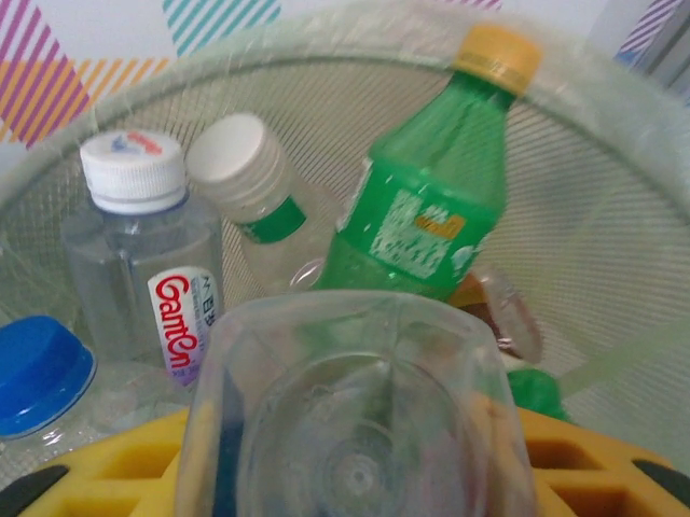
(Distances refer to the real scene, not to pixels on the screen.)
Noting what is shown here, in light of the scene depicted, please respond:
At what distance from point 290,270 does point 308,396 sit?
0.14 meters

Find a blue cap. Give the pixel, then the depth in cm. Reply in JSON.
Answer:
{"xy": [38, 373], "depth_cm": 11.7}

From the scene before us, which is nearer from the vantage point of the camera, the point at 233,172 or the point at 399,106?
the point at 233,172

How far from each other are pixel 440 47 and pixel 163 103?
11.6 centimetres

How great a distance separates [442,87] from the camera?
0.19 metres

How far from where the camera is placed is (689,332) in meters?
0.15

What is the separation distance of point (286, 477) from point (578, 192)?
17.1 cm

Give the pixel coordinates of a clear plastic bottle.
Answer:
(356, 420)

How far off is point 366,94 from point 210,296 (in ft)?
0.38

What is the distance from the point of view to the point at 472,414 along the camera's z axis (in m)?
0.08

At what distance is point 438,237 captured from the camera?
15.5cm

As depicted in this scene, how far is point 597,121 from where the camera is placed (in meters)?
0.16

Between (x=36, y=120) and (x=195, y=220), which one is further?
(x=36, y=120)

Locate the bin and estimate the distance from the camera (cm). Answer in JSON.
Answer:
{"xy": [605, 215], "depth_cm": 17.6}

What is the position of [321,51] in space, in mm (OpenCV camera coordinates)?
(-8, -89, 179)

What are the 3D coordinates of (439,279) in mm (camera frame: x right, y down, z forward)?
(39, 8, 166)

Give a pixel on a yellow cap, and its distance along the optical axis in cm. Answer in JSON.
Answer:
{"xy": [498, 58], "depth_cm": 15.2}

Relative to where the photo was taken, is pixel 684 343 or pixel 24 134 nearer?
pixel 684 343

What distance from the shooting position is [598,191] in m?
0.17

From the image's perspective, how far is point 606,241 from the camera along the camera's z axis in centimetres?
17.9

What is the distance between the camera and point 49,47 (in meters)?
0.33
